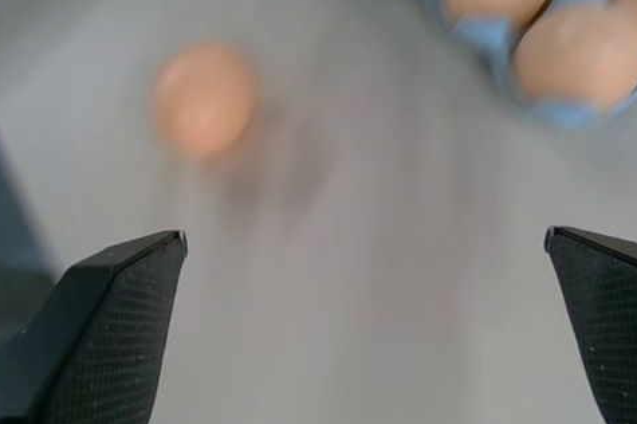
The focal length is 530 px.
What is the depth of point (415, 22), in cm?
24.5
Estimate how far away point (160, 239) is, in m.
0.090
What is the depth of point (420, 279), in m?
0.176
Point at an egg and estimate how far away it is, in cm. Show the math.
Location: (586, 53)
Opposite edges: (578, 104), (590, 4)
Apparent size = √((590 - 578)² + (104 - 4)²) = 101 px
Physical size ≈ 3.4 cm
Distance from the camera = focal length × physical size / apparent size = 530 × 3.4 / 101 = 17.8 cm
